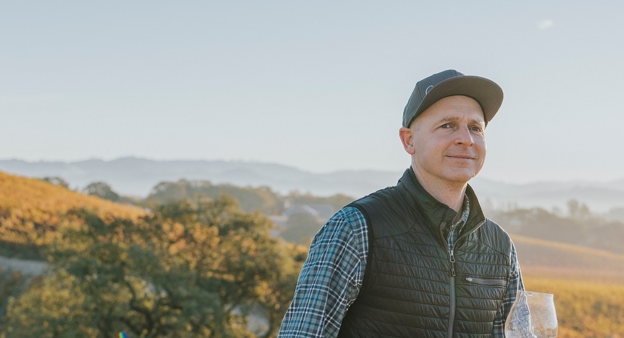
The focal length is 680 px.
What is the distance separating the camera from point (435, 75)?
214 centimetres

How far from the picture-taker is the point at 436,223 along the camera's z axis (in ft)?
6.82

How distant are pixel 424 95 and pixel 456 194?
13.0 inches

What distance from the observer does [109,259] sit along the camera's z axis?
15422 mm

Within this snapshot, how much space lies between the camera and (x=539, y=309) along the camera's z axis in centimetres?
203

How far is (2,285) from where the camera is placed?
25.4 metres

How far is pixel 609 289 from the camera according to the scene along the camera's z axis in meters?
66.3

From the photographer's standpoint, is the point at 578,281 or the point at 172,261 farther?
the point at 578,281

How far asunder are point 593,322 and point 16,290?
41.7 m

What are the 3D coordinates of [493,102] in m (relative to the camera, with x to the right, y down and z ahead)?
(0.57, -0.21, 2.19)

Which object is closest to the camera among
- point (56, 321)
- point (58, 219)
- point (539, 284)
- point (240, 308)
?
point (56, 321)

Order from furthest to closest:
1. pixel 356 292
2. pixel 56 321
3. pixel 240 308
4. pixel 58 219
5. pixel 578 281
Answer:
1. pixel 578 281
2. pixel 58 219
3. pixel 240 308
4. pixel 56 321
5. pixel 356 292

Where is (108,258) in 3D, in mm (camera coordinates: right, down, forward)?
(-4687, 2068, 15406)

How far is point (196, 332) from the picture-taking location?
14851 millimetres

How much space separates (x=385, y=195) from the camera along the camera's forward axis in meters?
2.04

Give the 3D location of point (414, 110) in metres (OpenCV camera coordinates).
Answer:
(0.31, -0.18, 2.12)

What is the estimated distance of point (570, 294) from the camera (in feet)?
191

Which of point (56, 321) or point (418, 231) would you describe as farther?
point (56, 321)

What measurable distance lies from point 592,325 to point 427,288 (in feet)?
173

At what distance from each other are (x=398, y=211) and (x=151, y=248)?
14289 mm

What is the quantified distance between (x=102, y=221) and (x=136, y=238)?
3.27 feet

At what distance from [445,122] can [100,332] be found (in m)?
14.0

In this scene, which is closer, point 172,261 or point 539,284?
point 172,261
